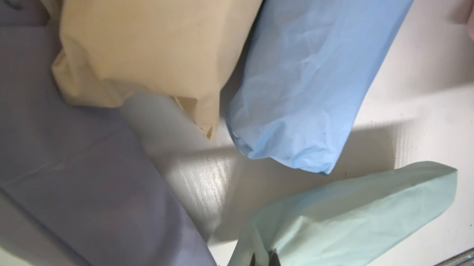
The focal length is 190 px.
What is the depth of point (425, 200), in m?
0.127
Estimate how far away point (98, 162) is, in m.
0.078
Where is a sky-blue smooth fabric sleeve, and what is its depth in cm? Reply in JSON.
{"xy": [328, 25], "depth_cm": 8.1}
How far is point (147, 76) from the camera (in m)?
0.066
